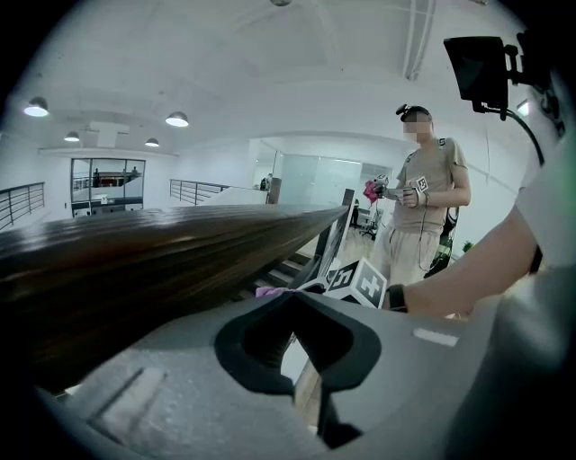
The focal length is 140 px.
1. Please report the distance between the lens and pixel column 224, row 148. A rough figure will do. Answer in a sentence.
The image puts pixel column 224, row 148 at a depth of 325 centimeters.
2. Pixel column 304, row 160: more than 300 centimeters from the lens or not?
Yes.
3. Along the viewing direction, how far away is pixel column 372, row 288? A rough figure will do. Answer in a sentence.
Along the camera's viewing axis, pixel column 372, row 288 is 16 centimeters out.
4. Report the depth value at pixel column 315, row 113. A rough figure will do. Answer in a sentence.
The distance between the lens and pixel column 315, row 113 is 183 centimeters.
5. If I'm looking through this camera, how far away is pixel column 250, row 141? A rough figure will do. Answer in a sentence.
From the lens, pixel column 250, row 141 is about 284 centimeters away.
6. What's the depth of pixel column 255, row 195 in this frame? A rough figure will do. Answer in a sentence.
In camera coordinates, pixel column 255, row 195 has a depth of 226 centimeters.
